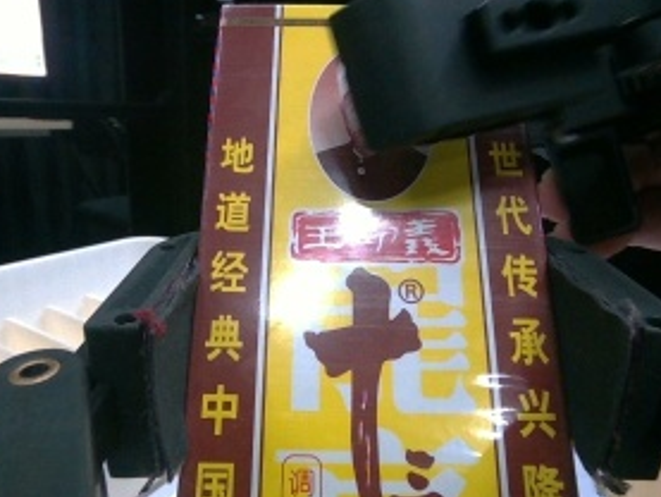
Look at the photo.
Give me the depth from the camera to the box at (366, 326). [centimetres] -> about 9 centimetres
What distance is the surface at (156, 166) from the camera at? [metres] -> about 1.51 metres
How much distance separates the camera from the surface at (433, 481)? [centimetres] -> about 8 centimetres
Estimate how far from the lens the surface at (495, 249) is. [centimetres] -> about 9 centimetres
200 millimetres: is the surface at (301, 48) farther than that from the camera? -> no
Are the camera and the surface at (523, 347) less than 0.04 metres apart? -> no
